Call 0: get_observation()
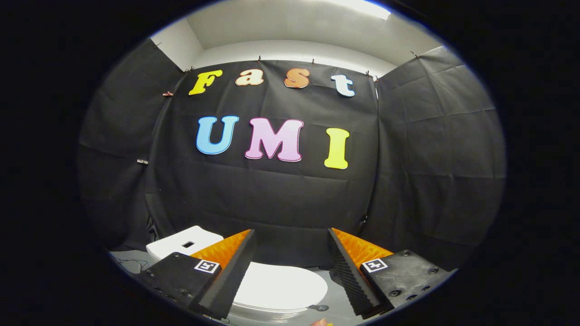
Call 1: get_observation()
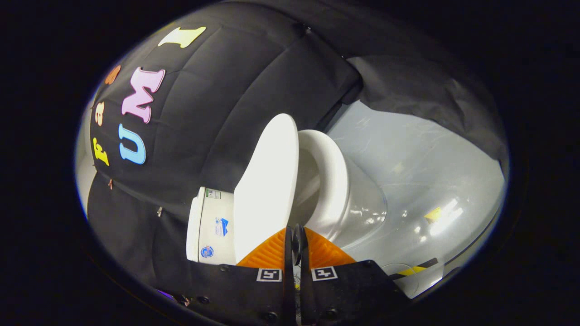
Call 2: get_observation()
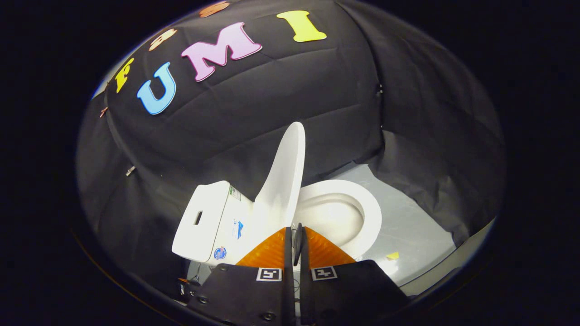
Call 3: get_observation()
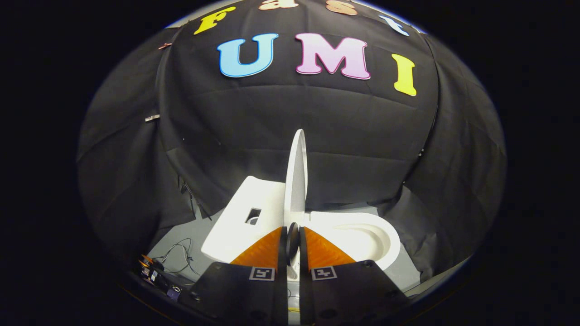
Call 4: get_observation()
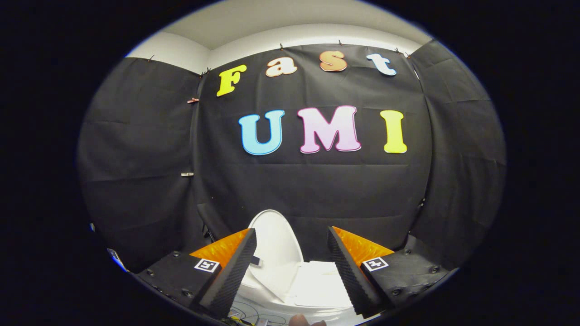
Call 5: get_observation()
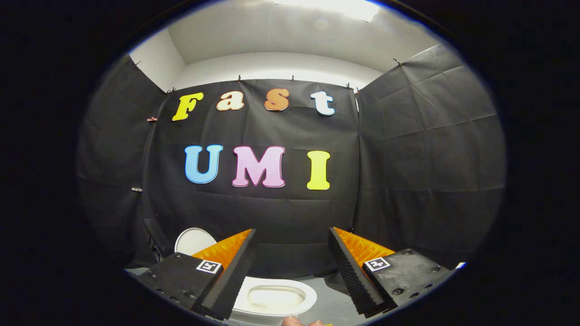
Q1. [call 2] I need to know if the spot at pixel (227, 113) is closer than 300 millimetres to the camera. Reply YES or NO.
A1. NO.

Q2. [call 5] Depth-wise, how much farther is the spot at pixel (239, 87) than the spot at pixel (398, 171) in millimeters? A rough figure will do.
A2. Approximately 259 millimetres.

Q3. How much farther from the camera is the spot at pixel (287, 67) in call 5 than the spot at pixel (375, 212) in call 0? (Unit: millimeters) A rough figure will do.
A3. 629 millimetres.

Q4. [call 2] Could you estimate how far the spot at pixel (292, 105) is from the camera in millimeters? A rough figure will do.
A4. Approximately 708 millimetres.

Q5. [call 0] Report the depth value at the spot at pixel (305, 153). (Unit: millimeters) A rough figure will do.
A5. Approximately 949 millimetres.

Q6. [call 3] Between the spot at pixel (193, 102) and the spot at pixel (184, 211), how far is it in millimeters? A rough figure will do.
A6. Approximately 1413 millimetres.

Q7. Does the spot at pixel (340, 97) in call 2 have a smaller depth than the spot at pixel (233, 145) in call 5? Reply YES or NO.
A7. YES.

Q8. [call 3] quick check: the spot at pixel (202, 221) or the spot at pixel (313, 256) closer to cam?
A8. The spot at pixel (313, 256).

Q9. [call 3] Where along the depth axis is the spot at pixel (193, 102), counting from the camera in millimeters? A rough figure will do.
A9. Approximately 678 millimetres.

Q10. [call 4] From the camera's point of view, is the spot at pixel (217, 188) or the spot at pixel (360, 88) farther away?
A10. The spot at pixel (217, 188).

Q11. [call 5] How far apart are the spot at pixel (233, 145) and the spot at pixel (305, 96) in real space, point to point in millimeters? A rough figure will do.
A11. Approximately 765 millimetres.

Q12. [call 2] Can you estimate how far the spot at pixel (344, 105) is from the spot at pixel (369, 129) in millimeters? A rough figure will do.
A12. Approximately 276 millimetres.

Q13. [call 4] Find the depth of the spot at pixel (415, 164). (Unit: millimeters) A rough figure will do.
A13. Approximately 746 millimetres.

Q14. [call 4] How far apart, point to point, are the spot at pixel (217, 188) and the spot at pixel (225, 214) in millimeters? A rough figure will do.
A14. Approximately 272 millimetres.

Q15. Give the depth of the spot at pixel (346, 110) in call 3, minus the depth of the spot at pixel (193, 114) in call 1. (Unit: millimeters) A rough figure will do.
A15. 215 millimetres.

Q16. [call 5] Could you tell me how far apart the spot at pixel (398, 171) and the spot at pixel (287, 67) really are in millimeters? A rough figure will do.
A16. Approximately 1917 millimetres.

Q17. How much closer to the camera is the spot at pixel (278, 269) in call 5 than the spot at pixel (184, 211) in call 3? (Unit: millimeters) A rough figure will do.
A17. 423 millimetres.

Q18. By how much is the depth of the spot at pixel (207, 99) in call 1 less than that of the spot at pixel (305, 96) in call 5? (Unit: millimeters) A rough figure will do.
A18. 688 millimetres.

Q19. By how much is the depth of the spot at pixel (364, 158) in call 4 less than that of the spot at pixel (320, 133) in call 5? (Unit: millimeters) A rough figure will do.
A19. 277 millimetres.

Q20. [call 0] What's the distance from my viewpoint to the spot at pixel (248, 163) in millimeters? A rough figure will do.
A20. Approximately 918 millimetres.

